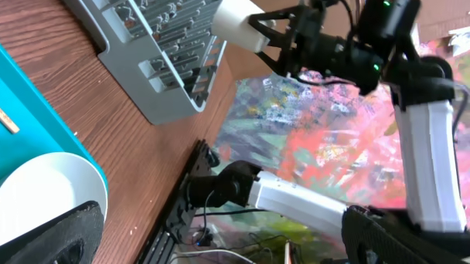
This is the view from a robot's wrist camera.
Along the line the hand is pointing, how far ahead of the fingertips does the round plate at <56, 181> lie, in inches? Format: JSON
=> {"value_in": 6.5}
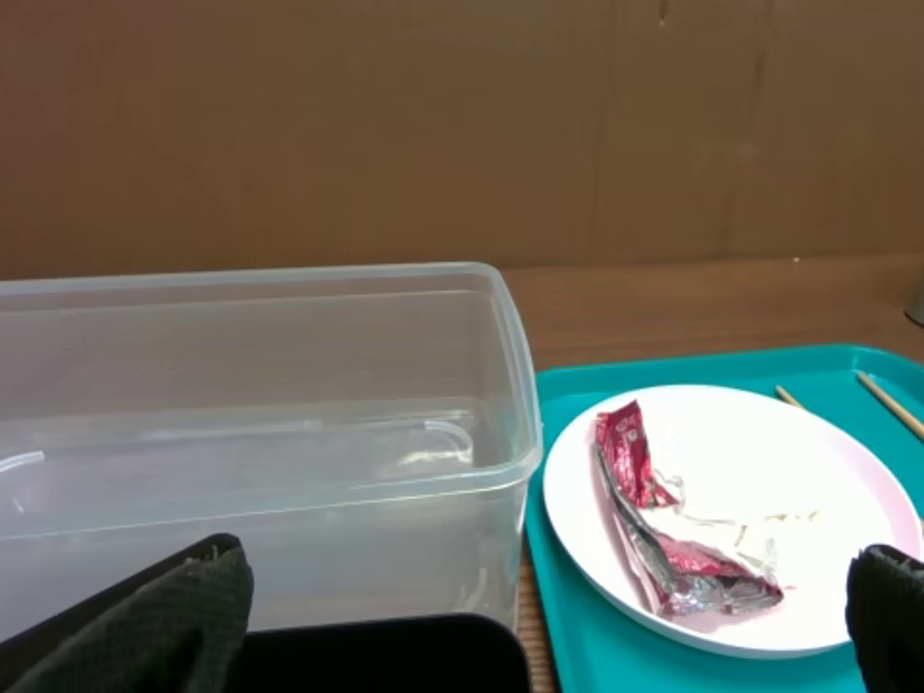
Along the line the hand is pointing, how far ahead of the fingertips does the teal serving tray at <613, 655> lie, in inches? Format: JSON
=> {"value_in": 4.3}
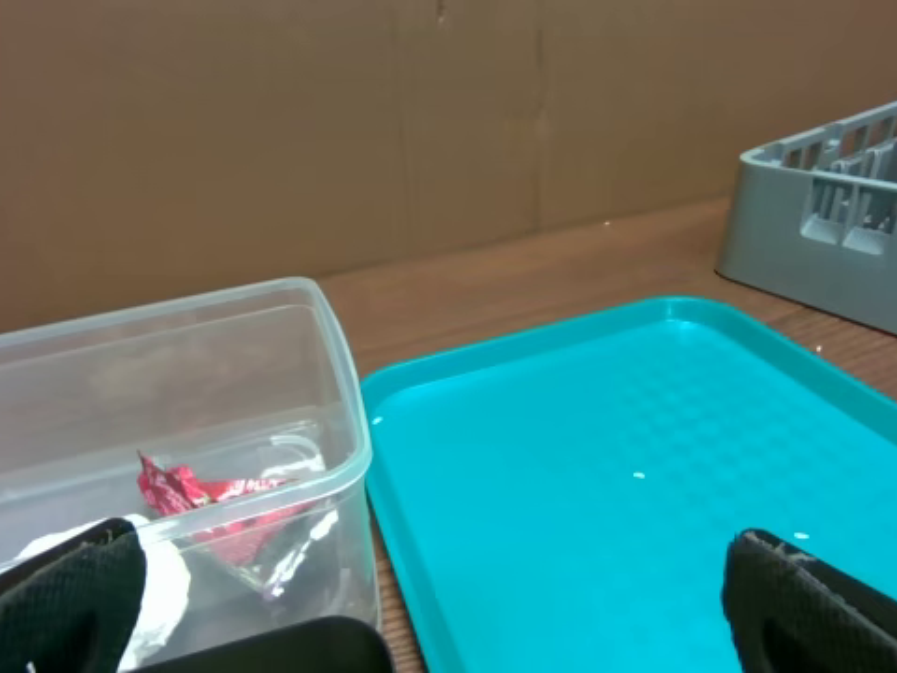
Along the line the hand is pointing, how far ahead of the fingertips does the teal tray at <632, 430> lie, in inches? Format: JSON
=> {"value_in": 9.4}
